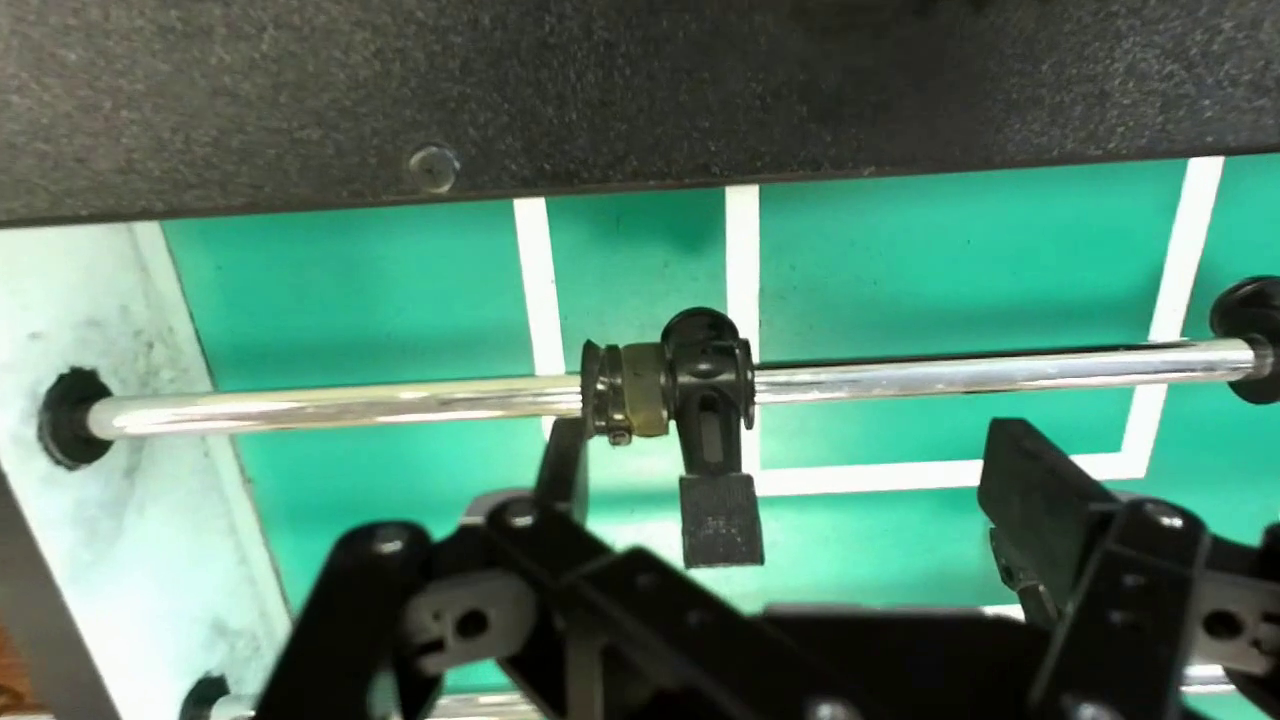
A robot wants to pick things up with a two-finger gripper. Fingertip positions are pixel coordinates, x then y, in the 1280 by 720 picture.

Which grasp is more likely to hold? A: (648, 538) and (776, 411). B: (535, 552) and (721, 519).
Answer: A

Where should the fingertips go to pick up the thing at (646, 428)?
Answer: [[610, 479], [817, 462]]

